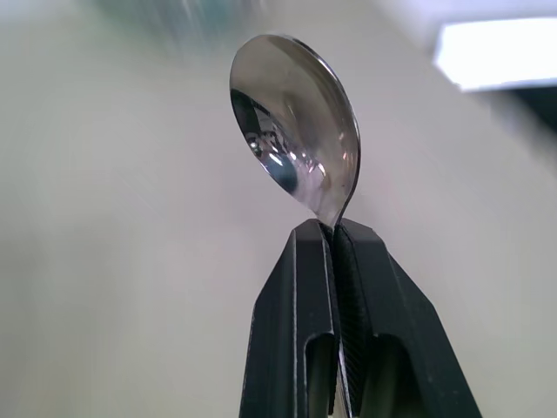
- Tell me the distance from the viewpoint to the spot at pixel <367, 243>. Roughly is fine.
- 8cm.
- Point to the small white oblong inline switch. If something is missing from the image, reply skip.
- skip
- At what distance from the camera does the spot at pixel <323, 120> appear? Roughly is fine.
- 9cm.
